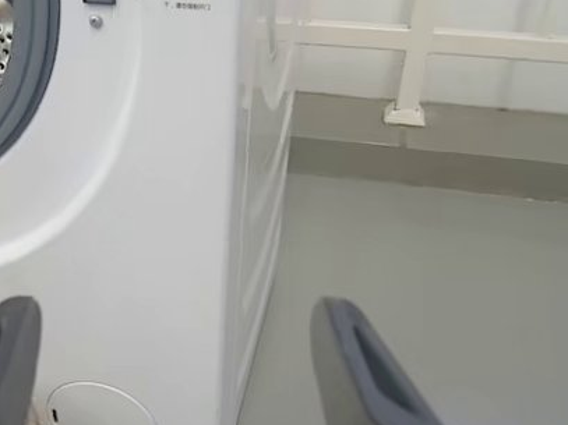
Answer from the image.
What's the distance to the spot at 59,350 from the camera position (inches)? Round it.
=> From where the picture was taken, the spot at 59,350 is about 22 in away.
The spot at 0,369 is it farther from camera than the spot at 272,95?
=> no
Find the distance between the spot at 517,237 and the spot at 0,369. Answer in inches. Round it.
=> From the spot at 517,237 to the spot at 0,369 it is 44 in.
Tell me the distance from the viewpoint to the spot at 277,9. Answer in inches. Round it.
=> The camera's distance to the spot at 277,9 comes out to 22 in.
